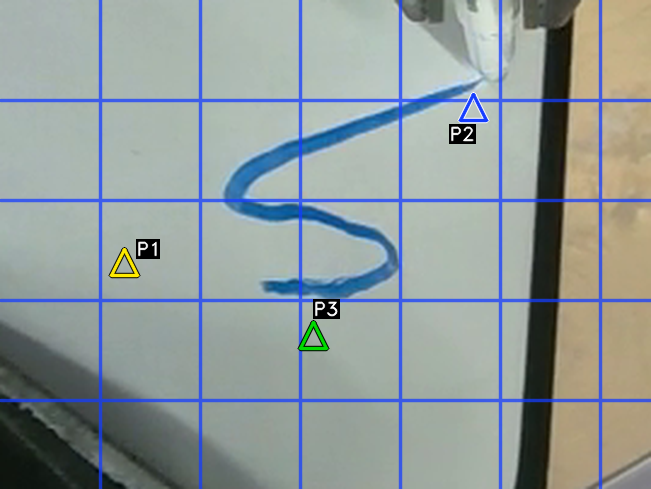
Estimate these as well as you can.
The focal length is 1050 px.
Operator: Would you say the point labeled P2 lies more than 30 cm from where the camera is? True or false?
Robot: False.
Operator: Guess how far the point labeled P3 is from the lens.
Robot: Around 16 cm.
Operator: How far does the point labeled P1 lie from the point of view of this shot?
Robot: Around 15 cm.
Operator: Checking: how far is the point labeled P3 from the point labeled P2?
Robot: Around 5 cm.
